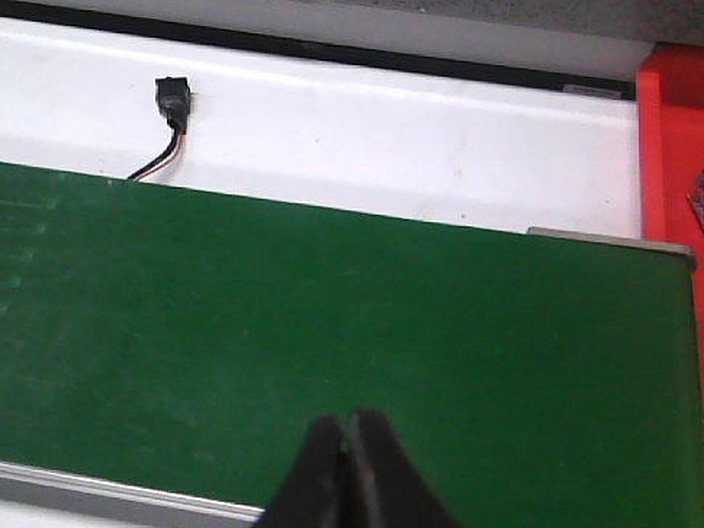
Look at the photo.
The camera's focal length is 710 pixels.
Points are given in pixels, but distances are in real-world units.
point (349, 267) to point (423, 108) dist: 0.189 m
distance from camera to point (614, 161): 0.455 m
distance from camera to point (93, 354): 0.309 m
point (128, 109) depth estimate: 0.482 m
